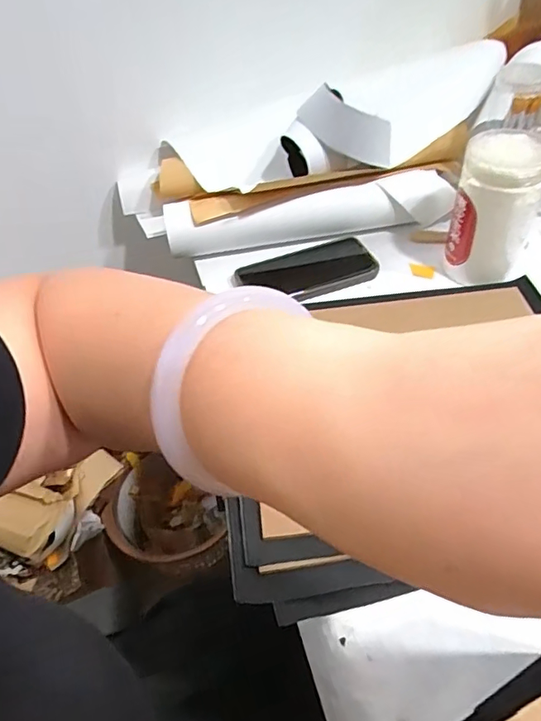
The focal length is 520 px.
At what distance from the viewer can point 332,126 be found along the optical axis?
0.588 meters

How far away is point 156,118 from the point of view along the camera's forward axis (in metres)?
0.659

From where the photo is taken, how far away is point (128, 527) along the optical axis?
3.306 ft

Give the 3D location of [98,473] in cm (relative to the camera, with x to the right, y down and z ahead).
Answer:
(-27.4, 17.9, 82.0)

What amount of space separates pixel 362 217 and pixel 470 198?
14.3 centimetres

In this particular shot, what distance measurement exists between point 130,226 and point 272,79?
27.9cm

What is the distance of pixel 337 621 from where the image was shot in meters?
0.366

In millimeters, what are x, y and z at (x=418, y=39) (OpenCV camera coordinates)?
(206, -445, 716)

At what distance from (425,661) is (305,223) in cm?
47.7

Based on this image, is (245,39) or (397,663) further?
(245,39)

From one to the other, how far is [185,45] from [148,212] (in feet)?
0.816

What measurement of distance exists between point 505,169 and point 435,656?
16.51 inches

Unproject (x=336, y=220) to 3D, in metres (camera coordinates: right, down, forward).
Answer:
(0.082, -0.174, 0.643)

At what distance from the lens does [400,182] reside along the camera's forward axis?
63.1 centimetres

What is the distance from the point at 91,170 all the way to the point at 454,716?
30.59 inches

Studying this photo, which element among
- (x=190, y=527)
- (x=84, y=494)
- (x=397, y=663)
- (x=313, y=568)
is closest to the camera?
(x=397, y=663)

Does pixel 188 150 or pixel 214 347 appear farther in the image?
pixel 188 150

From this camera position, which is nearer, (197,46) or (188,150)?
(197,46)

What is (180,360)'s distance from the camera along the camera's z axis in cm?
18.8

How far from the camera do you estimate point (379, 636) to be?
1.160ft

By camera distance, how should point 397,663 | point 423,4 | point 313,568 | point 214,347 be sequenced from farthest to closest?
point 423,4, point 313,568, point 397,663, point 214,347

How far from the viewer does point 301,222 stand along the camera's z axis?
638 mm

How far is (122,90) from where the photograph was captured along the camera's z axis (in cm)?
57.5
